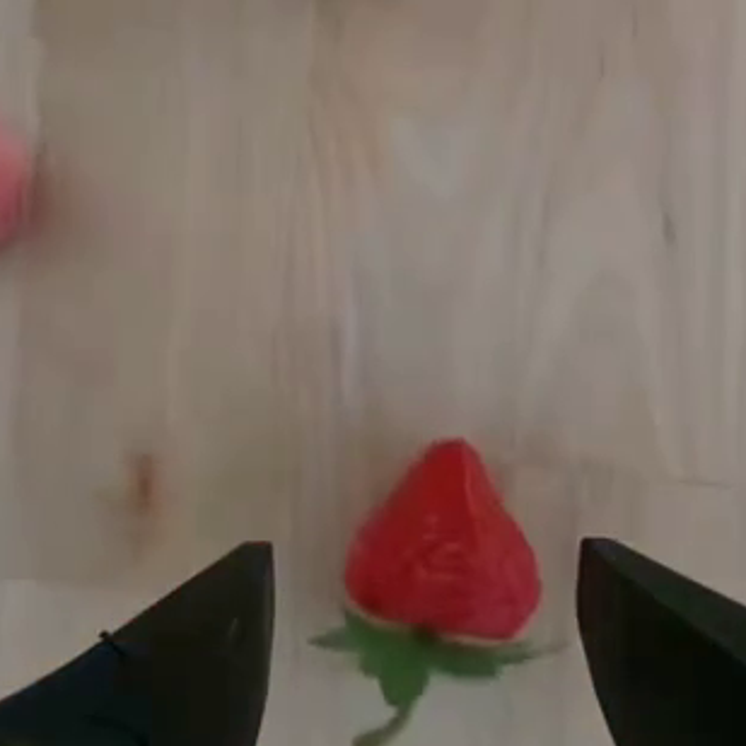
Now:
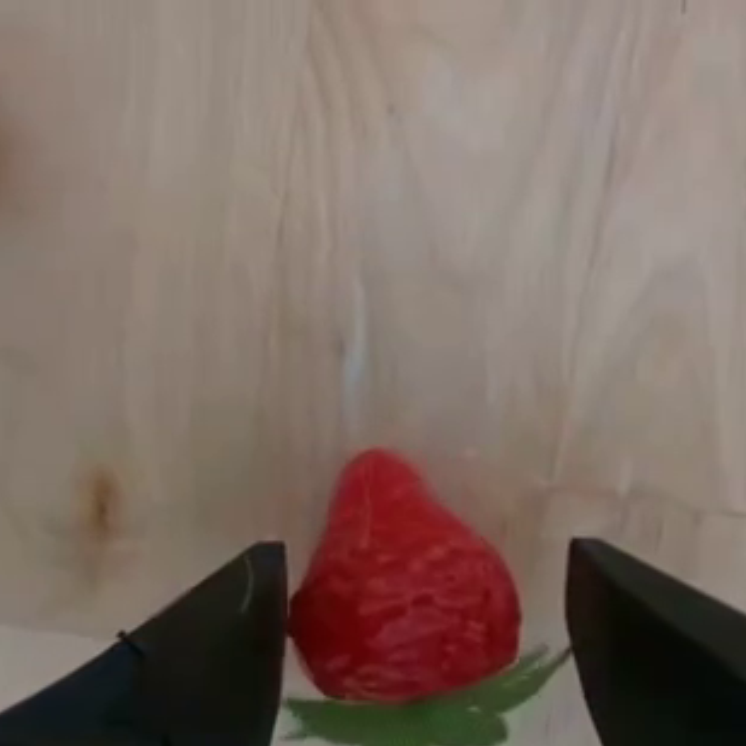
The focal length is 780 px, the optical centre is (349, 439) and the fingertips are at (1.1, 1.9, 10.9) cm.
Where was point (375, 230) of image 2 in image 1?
[362, 257]
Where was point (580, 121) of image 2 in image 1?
[522, 168]
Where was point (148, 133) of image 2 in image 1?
[182, 186]
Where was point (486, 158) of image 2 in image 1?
[447, 198]
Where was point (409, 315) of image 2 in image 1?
[391, 323]
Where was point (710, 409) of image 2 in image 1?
[643, 393]
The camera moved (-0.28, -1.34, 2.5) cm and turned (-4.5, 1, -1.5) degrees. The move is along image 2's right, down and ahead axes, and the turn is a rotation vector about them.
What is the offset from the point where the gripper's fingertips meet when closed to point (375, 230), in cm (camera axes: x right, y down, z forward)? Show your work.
Match in image 1: (362, 257)
Lens distortion: small
With the camera's turn undone = (362, 257) rotated by (4.5, -1, 1.5) degrees = (354, 191)
Parallax in y = 191 − 230 = -39 px
Pixels from centre = 191 − 439 = -248 px
Depth = (focal length × move down − pixels from centre × move ahead) ÷ parallax = (780 × (-1.34) − (-248) × 2.5) ÷ (-39) = (-1045.2 − (-620)) ÷ (-39) = -425.2 ÷ (-39) = 10.9 cm
Right of the camera = (x − centre x) × depth ÷ focal length = (375 − 349) × 10.9 ÷ 780 = 0.4 cm
Down from the camera = (y − centre y) × depth ÷ focal length = (230 − 439) × 10.9 ÷ 780 = -2.9 cm
Offset = (right, down, depth) − fingertips = (0.4, -2.9, 10.9) − (1.1, 1.9, 10.9) = (-0.7, -4.8, 0.0) cm
Would the fingertips close on that exact spot? no
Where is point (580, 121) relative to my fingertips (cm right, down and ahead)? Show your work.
Match in image 1: (522, 168)
Lens distortion: small
With the camera's turn undone = (522, 168) rotated by (4.5, -1, 1.5) degrees = (521, 103)
Parallax in x = 521 − 580 = -59 px
Pixels from centre = 521 − 349 = 172 px
Depth = (focal length × move right − pixels from centre × move ahead) ÷ parallax = (780 × (-0.28) − 172 × 2.5) ÷ (-59) = (-218.4 − 430) ÷ (-59) = -648.4 ÷ (-59) = 11.0 cm
Right of the camera = (x − centre x) × depth ÷ focal length = (580 − 349) × 11.0 ÷ 780 = 3.3 cm
Down from the camera = (y − centre y) × depth ÷ focal length = (121 − 439) × 11.0 ÷ 780 = -4.5 cm
Offset = (right, down, depth) − fingertips = (3.3, -4.5, 11.0) − (1.1, 1.9, 10.9) = (2.2, -6.4, 0.1) cm
Would the fingertips close on that exact spot? no
